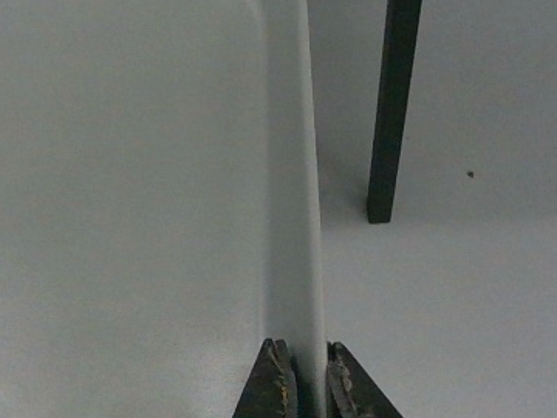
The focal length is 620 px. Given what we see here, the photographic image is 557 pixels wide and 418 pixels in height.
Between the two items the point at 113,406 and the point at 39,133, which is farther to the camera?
the point at 39,133

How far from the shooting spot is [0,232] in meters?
0.116

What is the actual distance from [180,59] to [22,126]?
0.038m

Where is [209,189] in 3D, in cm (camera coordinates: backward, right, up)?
(-12.5, -1.4, 0.4)

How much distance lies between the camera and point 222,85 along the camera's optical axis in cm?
13.9

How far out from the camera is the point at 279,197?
0.119 m

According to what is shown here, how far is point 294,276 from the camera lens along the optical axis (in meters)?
0.106

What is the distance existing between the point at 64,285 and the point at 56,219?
1.5 cm

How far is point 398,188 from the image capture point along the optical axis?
1093mm

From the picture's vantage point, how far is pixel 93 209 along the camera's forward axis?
121 millimetres

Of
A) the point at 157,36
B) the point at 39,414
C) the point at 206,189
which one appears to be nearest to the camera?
the point at 39,414

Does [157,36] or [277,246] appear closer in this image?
[277,246]

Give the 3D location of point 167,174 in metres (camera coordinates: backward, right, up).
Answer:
(-0.126, -0.023, 0.007)

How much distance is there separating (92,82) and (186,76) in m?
0.021

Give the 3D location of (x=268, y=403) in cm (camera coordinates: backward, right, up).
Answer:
(-8.0, -0.1, -2.5)

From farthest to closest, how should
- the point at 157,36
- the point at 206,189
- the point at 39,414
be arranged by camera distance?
the point at 157,36, the point at 206,189, the point at 39,414

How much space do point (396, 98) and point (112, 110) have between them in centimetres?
79.3

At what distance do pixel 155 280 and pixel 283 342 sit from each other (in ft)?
0.107

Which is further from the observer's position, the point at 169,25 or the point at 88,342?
the point at 169,25

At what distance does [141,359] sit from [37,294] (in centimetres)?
2.3

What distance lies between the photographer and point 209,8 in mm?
149

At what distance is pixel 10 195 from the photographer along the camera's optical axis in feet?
0.397

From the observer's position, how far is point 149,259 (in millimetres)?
116
